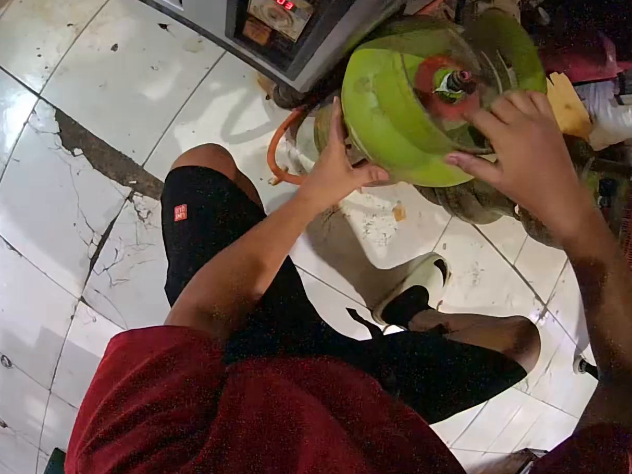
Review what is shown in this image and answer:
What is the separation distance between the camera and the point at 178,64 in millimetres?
652

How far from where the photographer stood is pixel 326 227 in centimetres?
82.6

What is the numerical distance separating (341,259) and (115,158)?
642 millimetres

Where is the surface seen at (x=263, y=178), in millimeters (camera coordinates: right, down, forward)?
(-124, -139, 752)

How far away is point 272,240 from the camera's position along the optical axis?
432 millimetres

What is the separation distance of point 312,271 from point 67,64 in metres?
0.882

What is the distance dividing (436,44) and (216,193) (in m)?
0.381

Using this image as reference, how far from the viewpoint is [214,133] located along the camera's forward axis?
0.707 metres

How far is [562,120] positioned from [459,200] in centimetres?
62.7

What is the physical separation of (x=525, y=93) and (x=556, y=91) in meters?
0.907

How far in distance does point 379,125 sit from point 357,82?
63 millimetres

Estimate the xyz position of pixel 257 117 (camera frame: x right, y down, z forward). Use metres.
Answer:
(-0.140, -0.288, 0.726)

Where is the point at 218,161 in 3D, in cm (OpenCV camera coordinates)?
(-15.2, -11.7, 47.5)

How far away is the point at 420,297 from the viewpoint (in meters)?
0.868

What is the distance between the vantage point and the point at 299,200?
45.9 cm

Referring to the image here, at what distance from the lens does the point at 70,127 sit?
23.77 inches

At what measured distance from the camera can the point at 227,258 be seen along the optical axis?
0.394 metres

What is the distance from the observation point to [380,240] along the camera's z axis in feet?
2.871
